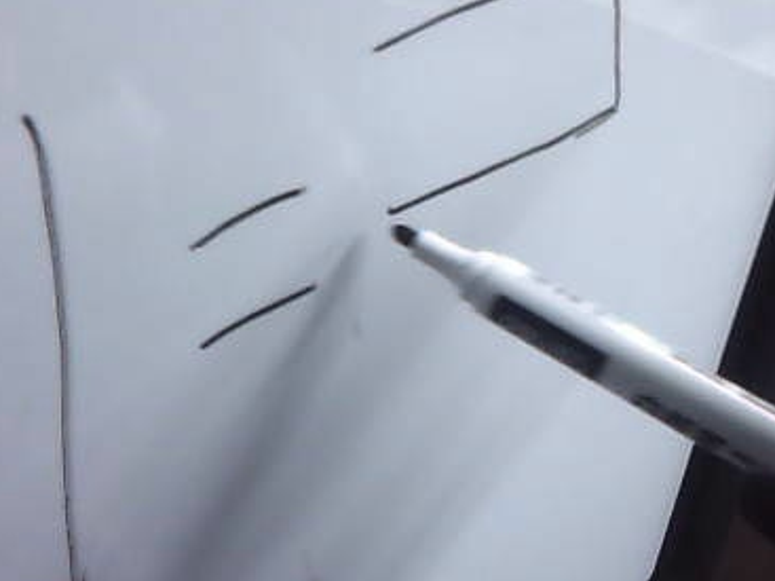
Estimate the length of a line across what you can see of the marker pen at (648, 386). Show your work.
Real span ≈ 1.4 cm
Endpoints: (638, 406), (669, 350)
Span in pixels = √((669 − 638)² + (406 − 350)²) = 64 px
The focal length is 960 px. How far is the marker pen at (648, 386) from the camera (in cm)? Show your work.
Distance from the camera = focal length × real span / span in pixels = 960 × 1.4 / 64 = 21.0 cm
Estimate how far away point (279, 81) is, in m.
0.195
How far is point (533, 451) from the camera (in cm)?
35.4
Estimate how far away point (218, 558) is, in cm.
26.2
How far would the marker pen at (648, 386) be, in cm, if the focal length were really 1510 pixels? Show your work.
Distance from the camera = focal length × real span / span in pixels = 1510 × 1.4 / 64 = 33.0 cm
